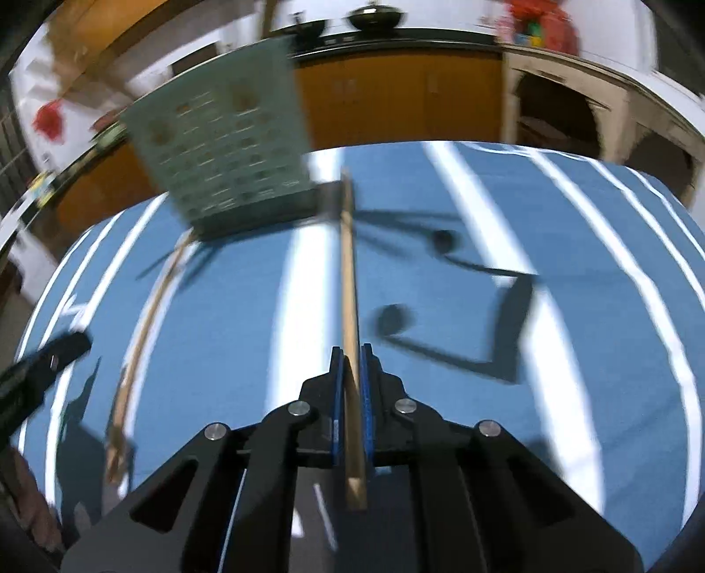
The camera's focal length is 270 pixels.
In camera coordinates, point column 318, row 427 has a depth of 2.8 inches.
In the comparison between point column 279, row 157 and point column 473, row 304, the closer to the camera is point column 473, row 304.
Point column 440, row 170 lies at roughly 9.6 inches from the camera.
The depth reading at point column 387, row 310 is 5.9 inches.
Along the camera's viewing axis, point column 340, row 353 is 4.4 inches out.
